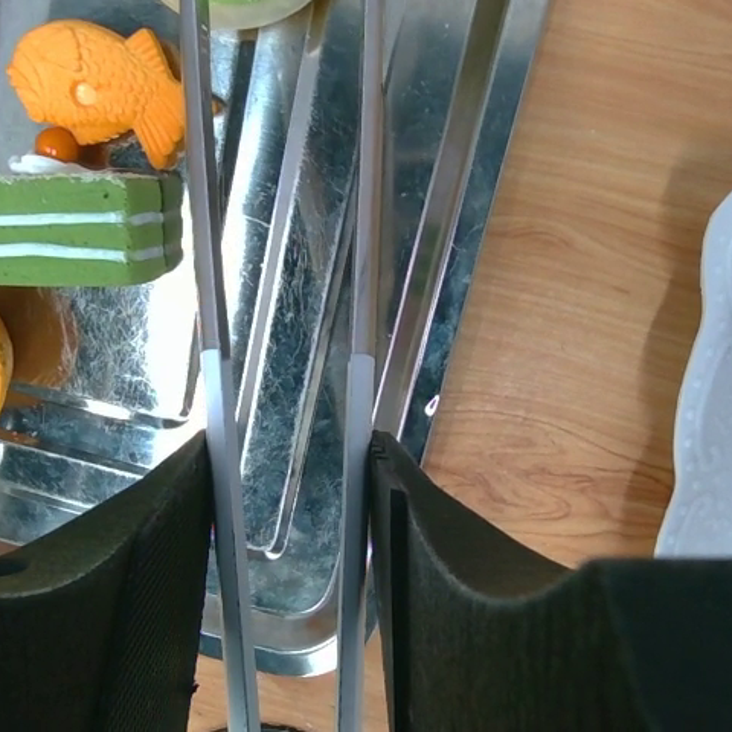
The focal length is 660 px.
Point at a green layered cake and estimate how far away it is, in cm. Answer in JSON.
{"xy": [78, 229], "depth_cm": 19.9}
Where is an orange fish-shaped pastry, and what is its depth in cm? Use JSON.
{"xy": [96, 84], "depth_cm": 19.9}
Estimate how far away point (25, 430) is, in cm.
25.4
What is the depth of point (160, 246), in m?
0.218
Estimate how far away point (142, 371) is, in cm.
24.1
